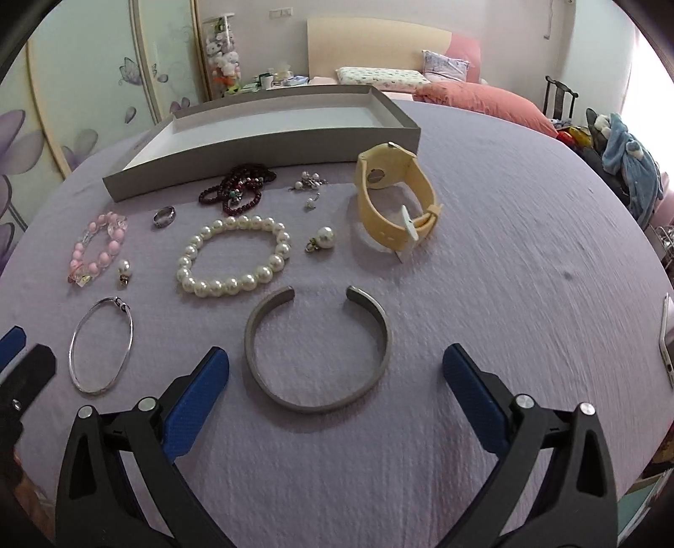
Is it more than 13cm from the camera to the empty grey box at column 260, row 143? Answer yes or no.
yes
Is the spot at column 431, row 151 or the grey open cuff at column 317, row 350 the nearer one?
Looks like the grey open cuff at column 317, row 350.
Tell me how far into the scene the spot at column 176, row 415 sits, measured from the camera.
The spot at column 176, row 415 sits about 6.1cm away.
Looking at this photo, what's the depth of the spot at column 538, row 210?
It's 18.9cm away.
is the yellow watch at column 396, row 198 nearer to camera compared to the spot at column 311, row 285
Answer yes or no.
no
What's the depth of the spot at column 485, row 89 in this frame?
Estimated at 90.8cm.
